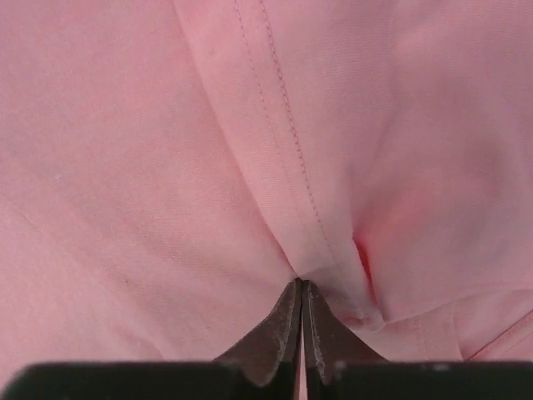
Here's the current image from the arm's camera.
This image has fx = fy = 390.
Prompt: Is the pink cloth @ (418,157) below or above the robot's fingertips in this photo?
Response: above

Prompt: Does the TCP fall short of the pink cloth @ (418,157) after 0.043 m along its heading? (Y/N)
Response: N

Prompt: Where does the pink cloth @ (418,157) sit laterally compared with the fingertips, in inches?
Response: right: 1.6 in

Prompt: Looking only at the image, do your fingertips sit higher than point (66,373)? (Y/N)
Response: Y

